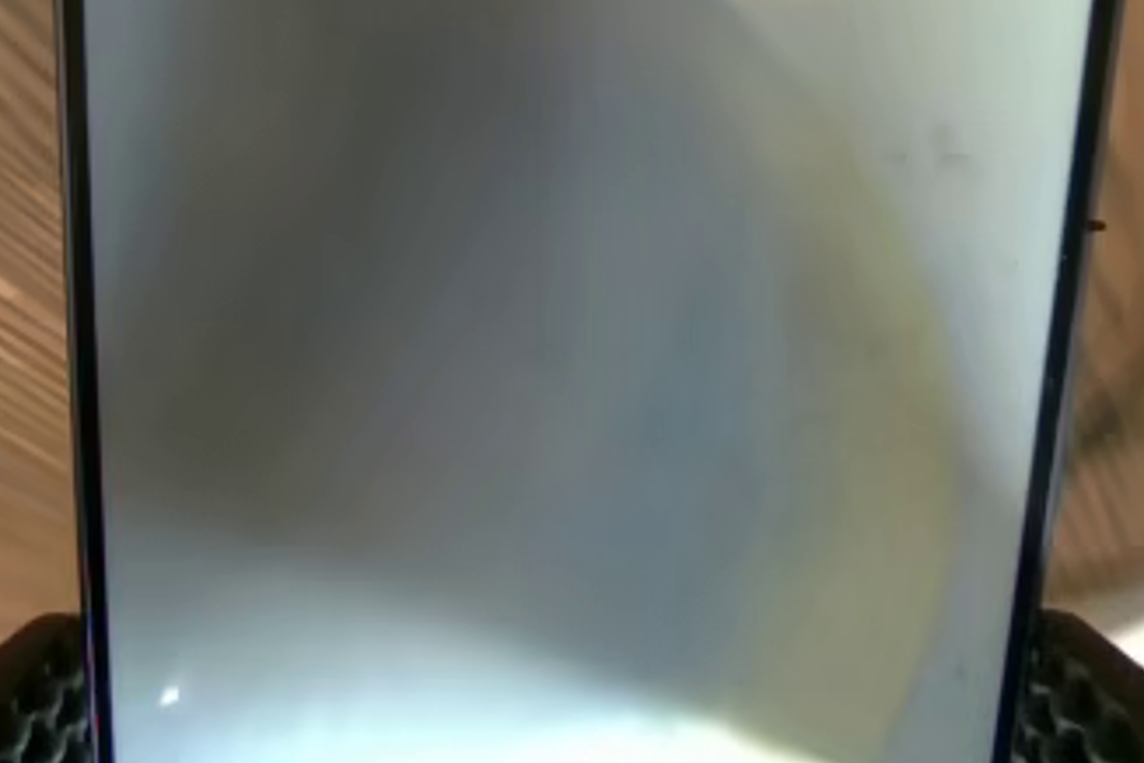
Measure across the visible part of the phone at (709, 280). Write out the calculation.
Actual size ~ 7.2 cm
Edges: (71, 280), (1079, 280)
Size in pixels = 1079 - 71 = 1008 px
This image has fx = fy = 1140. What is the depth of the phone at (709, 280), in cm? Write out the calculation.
Distance = focal length * actual size / size in pixels = 1140 * 7.2 / 1008 = 8.1 cm
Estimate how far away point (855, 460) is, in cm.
8.3
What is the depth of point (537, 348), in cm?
8.1
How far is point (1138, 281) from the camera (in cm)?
30.6
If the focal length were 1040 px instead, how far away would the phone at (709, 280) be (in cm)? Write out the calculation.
Distance = focal length * actual size / size in pixels = 1040 * 7.2 / 1008 = 7.4 cm
